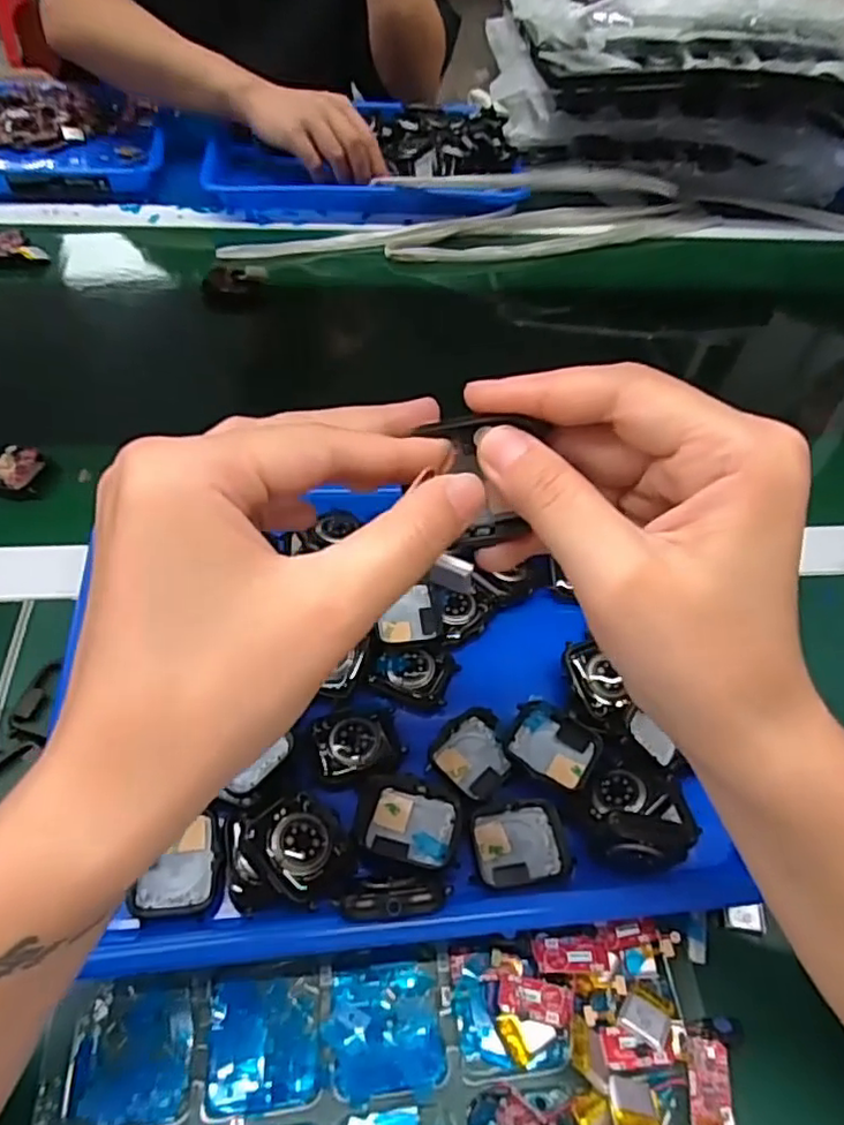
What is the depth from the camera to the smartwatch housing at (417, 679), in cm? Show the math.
Edge pixels: (368, 675), (454, 675)
Real size parallel to the image plane ≈ 4.5 cm
Apparent size = 454 - 368 = 86 px
Focal length ≈ 700 px
Depth = focal length × real size / apparent size = 700 × 4.5 / 86 = 36.6 cm
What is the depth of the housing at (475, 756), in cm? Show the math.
Edge pixels: (446, 725), (505, 780)
Real size parallel to the image plane ≈ 3.9 cm
Apparent size = √((505 - 446)² + (780 - 725)²) = 81 px
Depth = focal length × real size / apparent size = 700 × 3.9 / 81 = 33.7 cm
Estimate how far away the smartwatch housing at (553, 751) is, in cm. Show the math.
Edge pixels: (515, 719), (595, 762)
Real size parallel to the image plane ≈ 4.4 cm
Apparent size = √((595 - 515)² + (762 - 719)²) = 91 px
Depth = focal length × real size / apparent size = 700 × 4.4 / 91 = 33.8 cm
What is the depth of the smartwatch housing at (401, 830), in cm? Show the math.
Edge pixels: (355, 824), (461, 824)
Real size parallel to the image plane ≈ 4.7 cm
Apparent size = 461 - 355 = 106 px
Depth = focal length × real size / apparent size = 700 × 4.7 / 106 = 31.0 cm
